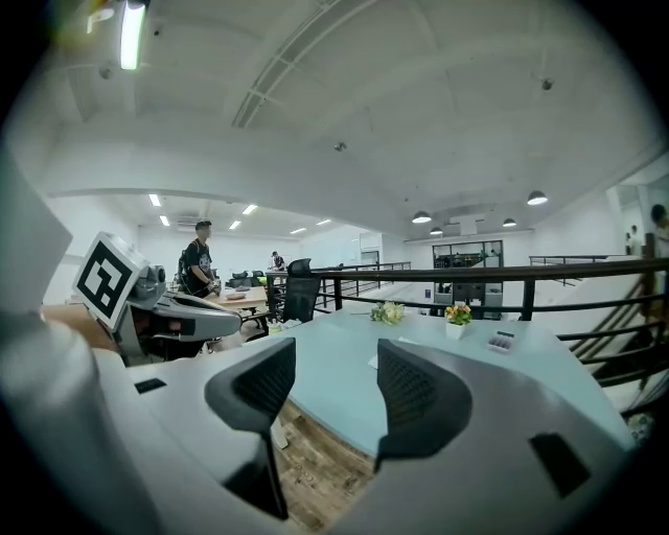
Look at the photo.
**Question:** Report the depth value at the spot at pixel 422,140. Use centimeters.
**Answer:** 240.7

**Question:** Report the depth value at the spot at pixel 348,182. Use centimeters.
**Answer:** 359.2

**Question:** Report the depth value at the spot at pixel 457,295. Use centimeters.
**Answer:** 606.9

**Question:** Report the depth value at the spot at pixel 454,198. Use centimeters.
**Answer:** 428.3

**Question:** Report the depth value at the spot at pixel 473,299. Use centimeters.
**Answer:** 559.4

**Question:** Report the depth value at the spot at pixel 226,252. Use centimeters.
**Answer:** 535.8

